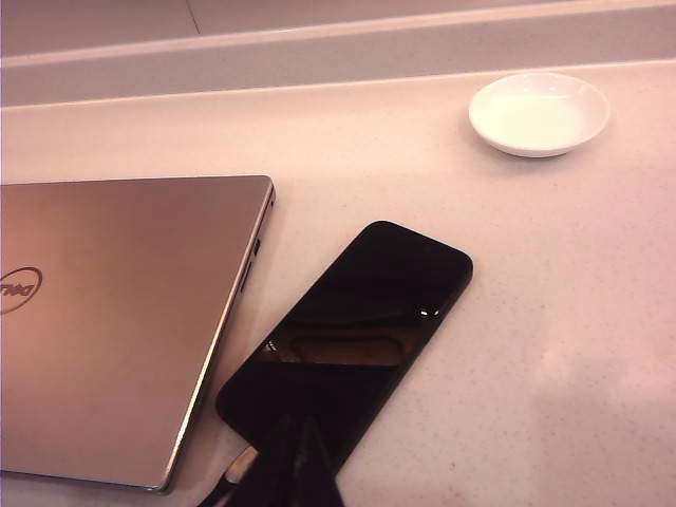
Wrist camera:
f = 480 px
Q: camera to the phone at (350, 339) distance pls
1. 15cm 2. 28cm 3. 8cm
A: 2
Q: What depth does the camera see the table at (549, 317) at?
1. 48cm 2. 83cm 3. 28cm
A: 3
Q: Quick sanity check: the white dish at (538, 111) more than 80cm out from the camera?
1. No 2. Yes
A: 1
